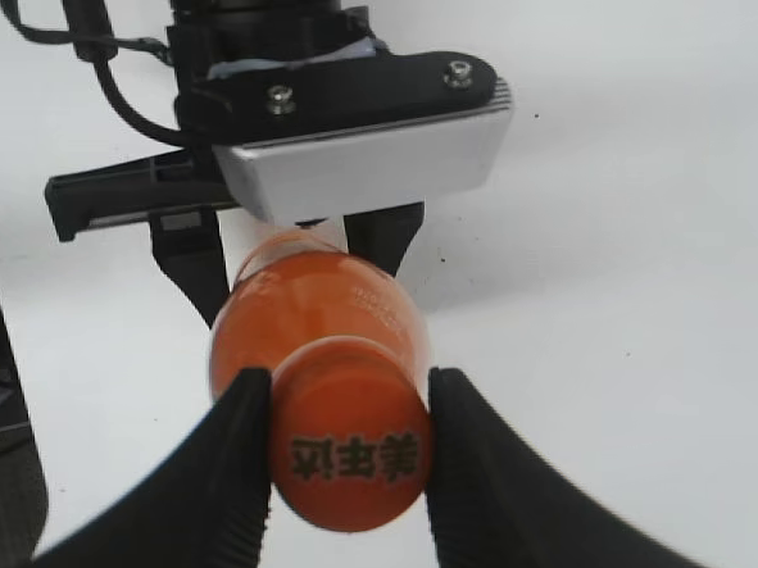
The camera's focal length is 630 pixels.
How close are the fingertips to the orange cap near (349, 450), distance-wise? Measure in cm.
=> The fingertips are 1.0 cm from the orange cap near (349, 450).
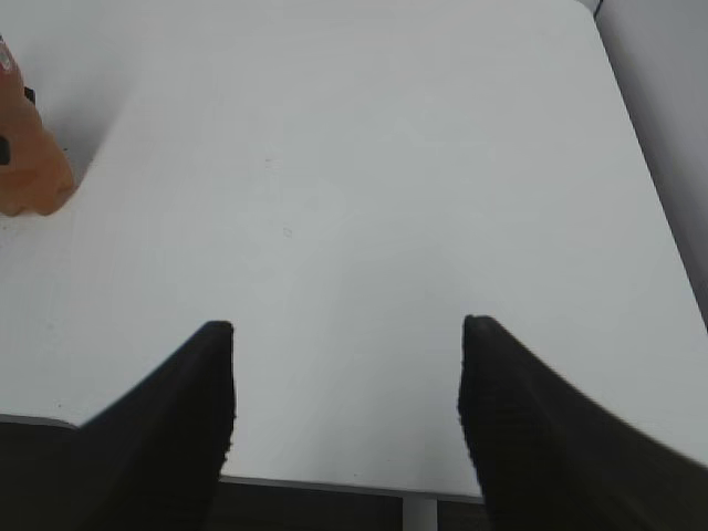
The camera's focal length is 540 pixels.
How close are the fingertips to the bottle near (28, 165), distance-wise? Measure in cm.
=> The fingertips are 36.0 cm from the bottle near (28, 165).
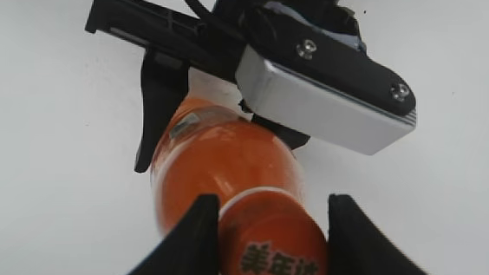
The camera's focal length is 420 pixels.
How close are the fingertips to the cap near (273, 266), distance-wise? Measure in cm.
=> The fingertips are 1.1 cm from the cap near (273, 266).
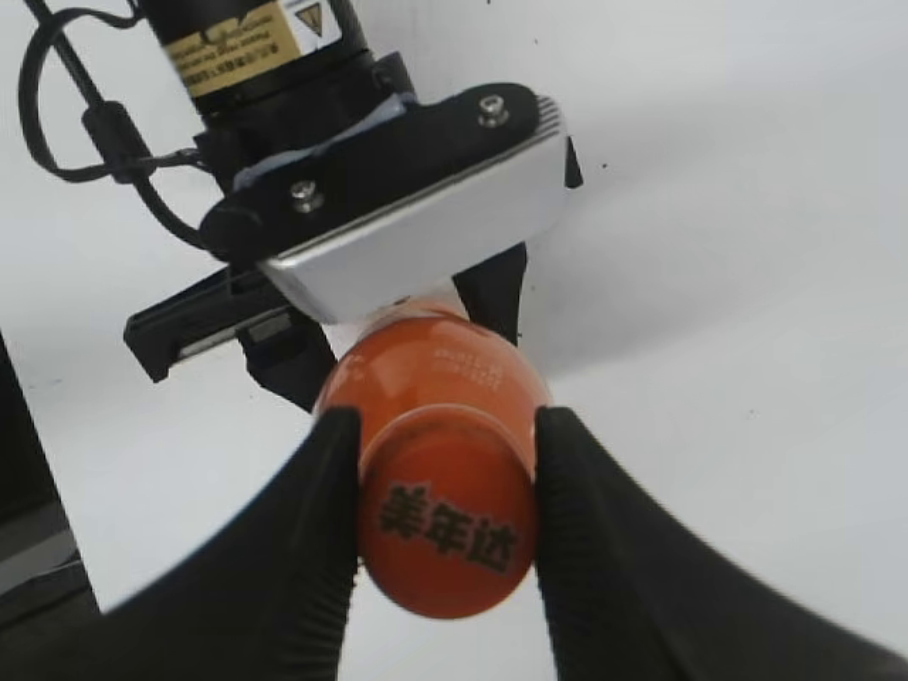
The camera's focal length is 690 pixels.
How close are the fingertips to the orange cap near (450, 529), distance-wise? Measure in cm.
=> The fingertips are 1.1 cm from the orange cap near (450, 529).
